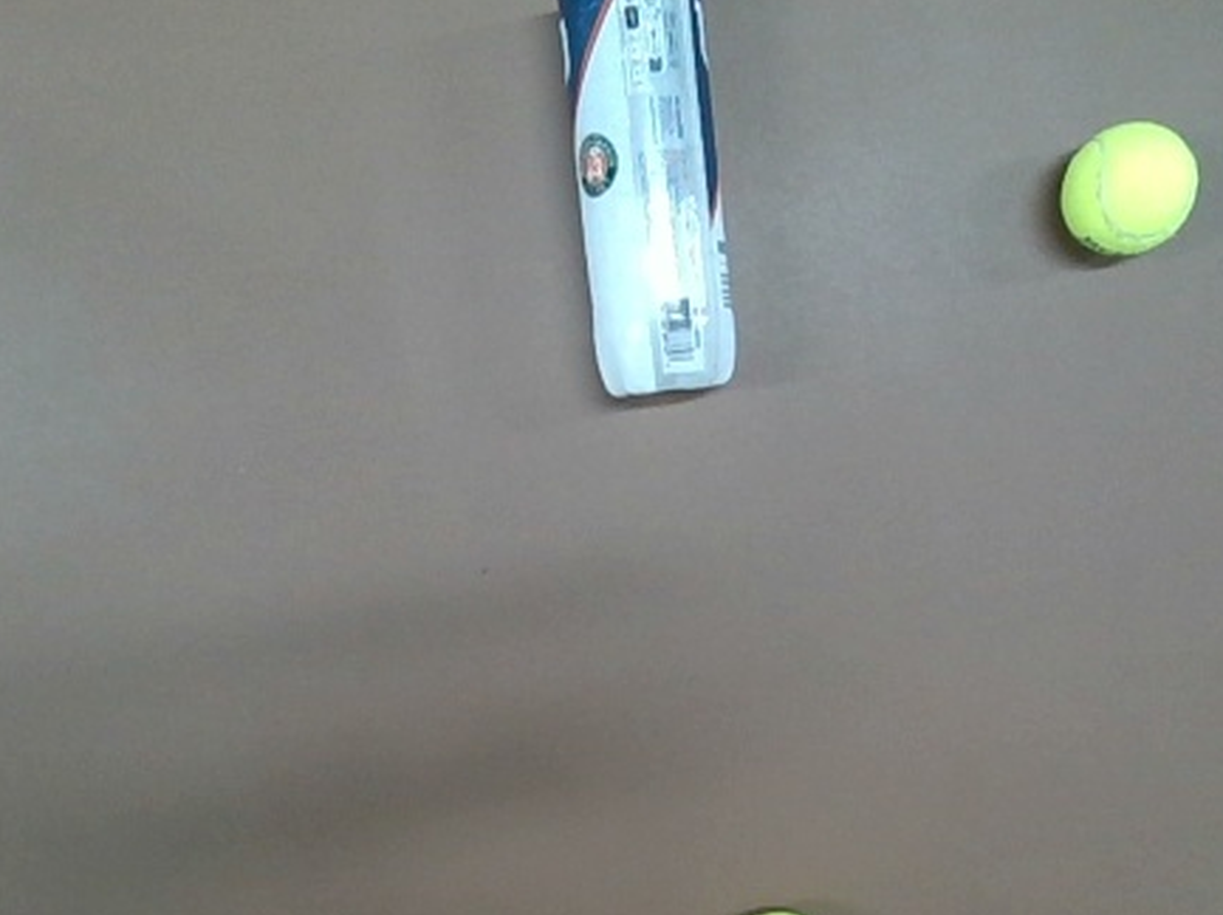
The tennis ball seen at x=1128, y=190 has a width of 6.7 centimetres.
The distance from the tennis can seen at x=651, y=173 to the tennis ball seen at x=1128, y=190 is 24.3 centimetres.
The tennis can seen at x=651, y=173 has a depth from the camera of 53.8 centimetres.
